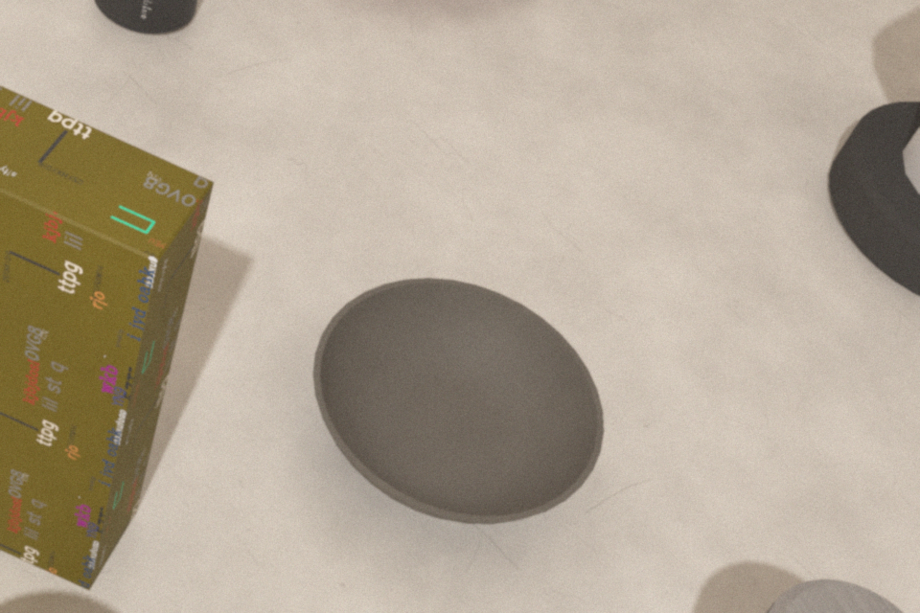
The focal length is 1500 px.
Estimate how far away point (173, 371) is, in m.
0.636
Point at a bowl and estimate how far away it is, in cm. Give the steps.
Position in the image: (457, 400)
Opposite edges: (322, 334), (593, 469)
Span in pixels = sqrt((593 - 322)**2 + (469 - 334)**2) = 303 px
Real span ~ 12.6 cm
Depth = focal length * real span / span in pixels = 1500 * 12.6 / 303 = 62.4 cm
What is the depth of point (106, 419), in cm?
48.3
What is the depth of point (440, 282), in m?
0.669
